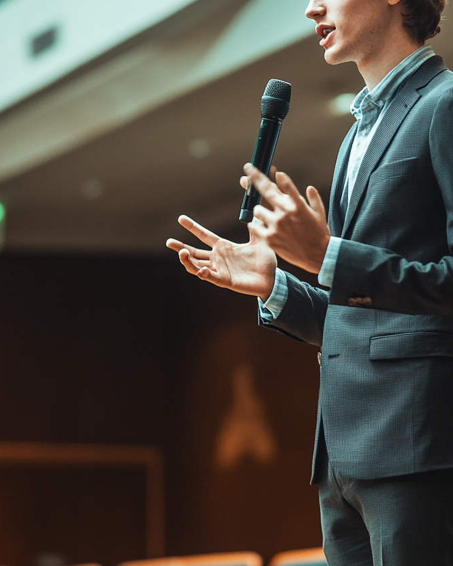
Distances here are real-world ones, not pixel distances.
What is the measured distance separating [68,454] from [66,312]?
995mm

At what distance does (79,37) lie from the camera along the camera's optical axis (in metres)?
9.82

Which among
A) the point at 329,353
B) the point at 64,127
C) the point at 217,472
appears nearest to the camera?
the point at 329,353

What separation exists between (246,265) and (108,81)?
7.53 meters

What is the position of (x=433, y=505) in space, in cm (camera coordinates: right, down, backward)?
(24, 25, -235)

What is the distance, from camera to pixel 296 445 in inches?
490

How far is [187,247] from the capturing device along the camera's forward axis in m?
2.99

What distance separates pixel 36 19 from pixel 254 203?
25.7ft

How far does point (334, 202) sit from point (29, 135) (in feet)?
28.4

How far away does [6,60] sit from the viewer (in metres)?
10.8

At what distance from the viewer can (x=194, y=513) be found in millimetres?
13906

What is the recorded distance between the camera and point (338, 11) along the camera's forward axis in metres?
2.72

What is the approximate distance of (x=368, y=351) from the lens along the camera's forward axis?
251 cm

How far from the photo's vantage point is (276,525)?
1256 centimetres

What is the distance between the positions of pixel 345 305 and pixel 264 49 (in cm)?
631

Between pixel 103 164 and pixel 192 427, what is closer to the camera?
pixel 103 164

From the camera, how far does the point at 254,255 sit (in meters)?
2.62

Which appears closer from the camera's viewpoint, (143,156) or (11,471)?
(143,156)

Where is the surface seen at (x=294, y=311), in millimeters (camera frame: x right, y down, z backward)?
(91, 38, -2753)

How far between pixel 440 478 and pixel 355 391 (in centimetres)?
19

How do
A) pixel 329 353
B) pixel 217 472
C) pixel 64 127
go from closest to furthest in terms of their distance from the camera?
pixel 329 353 < pixel 64 127 < pixel 217 472

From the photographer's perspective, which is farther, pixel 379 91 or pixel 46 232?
pixel 46 232

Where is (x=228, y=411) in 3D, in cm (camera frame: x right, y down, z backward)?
(1, 84, -1345)
